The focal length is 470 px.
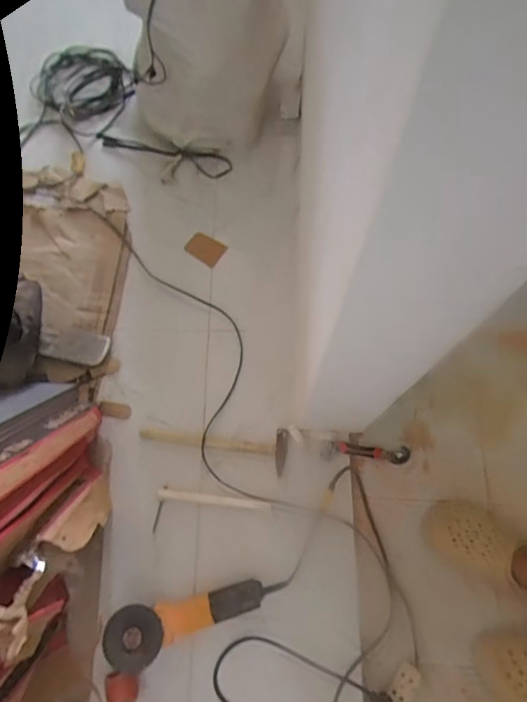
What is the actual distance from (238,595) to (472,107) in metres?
0.889

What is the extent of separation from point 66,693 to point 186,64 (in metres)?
1.372

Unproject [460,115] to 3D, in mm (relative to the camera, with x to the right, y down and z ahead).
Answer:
(130, -155, 310)

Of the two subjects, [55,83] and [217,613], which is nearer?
[217,613]

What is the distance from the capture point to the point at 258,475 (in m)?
1.020

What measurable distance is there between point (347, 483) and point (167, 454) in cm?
39.8

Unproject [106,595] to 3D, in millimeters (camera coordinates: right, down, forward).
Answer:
(-303, 474, 908)

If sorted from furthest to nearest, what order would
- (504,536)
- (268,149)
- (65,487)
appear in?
(268,149)
(504,536)
(65,487)

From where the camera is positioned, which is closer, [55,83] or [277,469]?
[277,469]

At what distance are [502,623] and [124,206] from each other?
1340 millimetres

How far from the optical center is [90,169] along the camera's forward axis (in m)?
1.337

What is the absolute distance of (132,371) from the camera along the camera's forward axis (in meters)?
1.106

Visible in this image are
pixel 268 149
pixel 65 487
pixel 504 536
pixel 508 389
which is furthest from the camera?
pixel 268 149

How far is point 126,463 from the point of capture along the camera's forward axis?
1030 millimetres

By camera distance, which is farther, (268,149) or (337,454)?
(268,149)

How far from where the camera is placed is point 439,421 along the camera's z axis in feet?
3.683

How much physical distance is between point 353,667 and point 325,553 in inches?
8.48

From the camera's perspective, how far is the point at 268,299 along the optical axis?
3.941 feet

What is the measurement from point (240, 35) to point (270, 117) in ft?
0.880

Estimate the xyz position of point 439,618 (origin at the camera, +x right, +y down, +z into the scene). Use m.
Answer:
(0.361, 0.552, 0.966)

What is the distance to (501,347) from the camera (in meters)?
1.257

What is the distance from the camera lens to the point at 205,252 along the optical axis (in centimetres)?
125.8

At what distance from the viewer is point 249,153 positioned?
4.678ft
